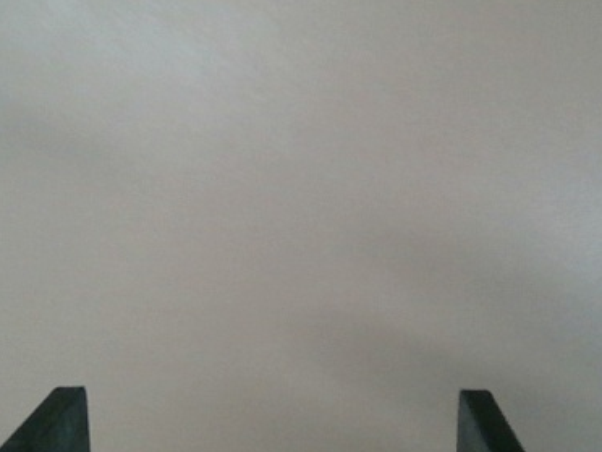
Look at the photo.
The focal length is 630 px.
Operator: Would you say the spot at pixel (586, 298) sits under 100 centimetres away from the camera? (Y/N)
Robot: Y.
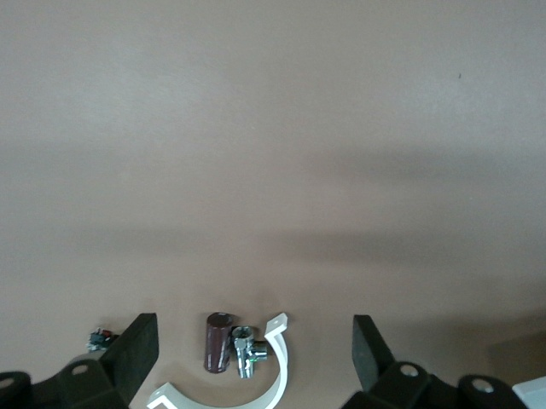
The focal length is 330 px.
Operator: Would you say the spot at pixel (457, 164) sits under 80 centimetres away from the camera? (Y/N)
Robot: Y.
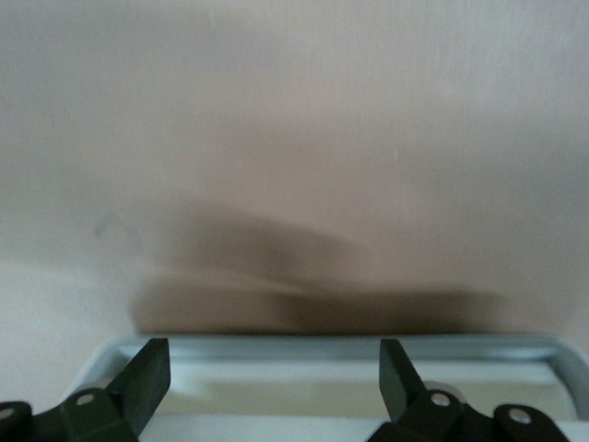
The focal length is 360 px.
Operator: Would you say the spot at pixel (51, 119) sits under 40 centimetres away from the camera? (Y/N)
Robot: Y.
